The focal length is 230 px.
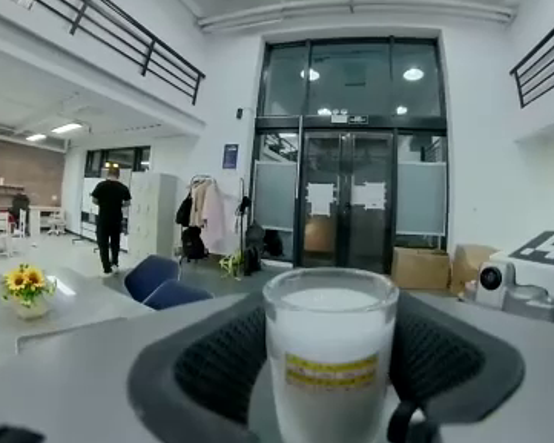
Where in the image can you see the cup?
(329,356)

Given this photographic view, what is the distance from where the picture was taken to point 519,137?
231.9 cm

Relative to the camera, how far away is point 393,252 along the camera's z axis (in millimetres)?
3483

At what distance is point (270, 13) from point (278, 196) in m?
3.570

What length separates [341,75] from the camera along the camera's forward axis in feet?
12.096

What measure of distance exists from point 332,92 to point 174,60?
2989mm

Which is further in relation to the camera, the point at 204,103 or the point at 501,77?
the point at 204,103

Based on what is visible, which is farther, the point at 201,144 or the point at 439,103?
the point at 201,144

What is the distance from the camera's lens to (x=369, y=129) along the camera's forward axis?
11.534 feet

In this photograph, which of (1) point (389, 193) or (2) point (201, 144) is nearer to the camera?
(1) point (389, 193)

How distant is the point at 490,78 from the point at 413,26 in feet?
5.678

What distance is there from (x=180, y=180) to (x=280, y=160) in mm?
2047

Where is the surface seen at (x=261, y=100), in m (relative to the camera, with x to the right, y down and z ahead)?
(-0.374, -2.346, 4.187)

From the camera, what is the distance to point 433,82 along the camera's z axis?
10.152ft

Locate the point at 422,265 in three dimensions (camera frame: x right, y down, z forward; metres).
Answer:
(2.072, 0.721, 2.947)

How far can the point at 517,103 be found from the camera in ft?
7.403

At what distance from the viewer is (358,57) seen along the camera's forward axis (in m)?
3.534

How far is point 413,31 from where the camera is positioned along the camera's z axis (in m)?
2.890
